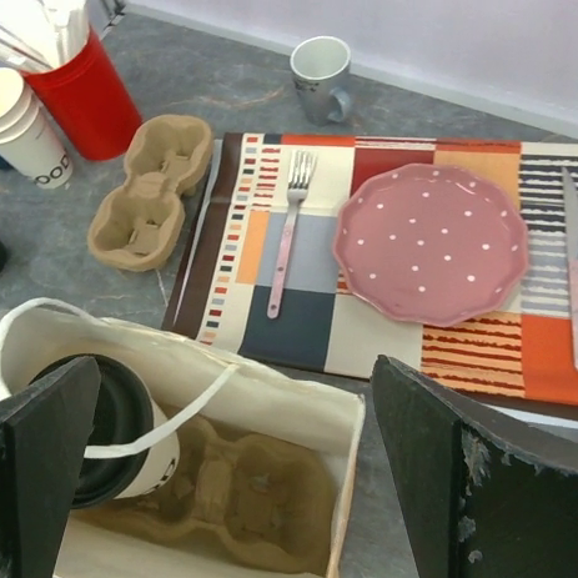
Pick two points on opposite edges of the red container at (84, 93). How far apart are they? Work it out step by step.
Real size ≈ 9.9 cm
Edge pixels: (57, 123), (122, 82)
Size in pixels = √((122 − 57)² + (123 − 82)²) = 77 px
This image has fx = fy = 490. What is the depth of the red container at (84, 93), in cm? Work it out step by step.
Distance = focal length × real size ÷ size in pixels = 490 × 9.9 ÷ 77 = 63.0 cm
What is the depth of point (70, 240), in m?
0.641
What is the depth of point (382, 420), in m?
0.142
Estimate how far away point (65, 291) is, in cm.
61.0
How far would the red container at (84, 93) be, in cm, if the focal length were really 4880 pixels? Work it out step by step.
Distance = focal length × real size ÷ size in pixels = 4880 × 9.9 ÷ 77 = 627.4 cm
